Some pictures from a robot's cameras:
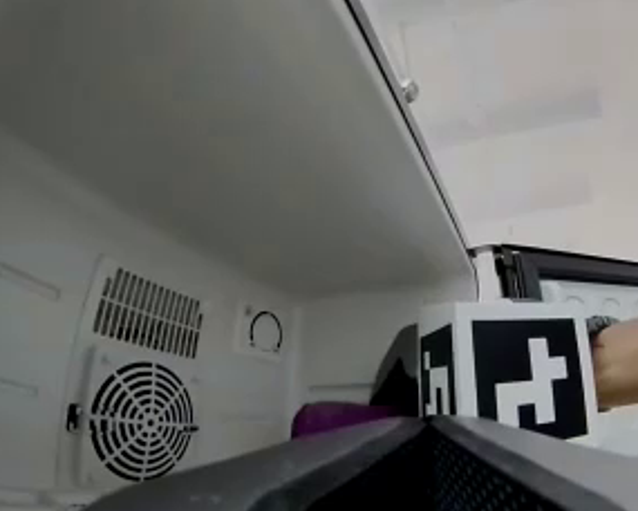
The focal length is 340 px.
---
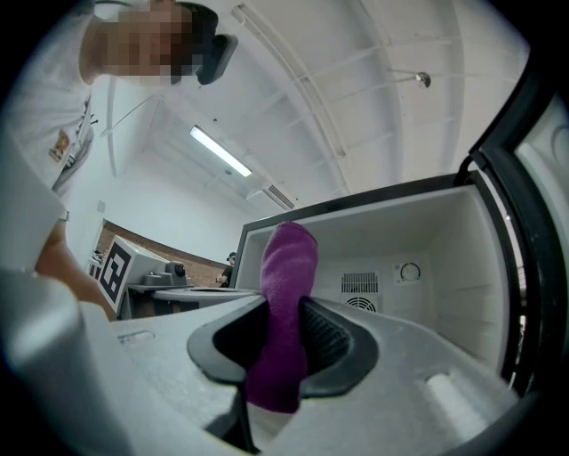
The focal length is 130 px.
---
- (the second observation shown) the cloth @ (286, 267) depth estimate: 0.110 meters
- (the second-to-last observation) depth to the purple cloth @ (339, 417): 0.271 meters
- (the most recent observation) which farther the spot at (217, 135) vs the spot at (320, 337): The spot at (217, 135)
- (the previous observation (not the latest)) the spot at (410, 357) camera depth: 0.242 meters
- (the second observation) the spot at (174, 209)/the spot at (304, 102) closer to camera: The spot at (304, 102)
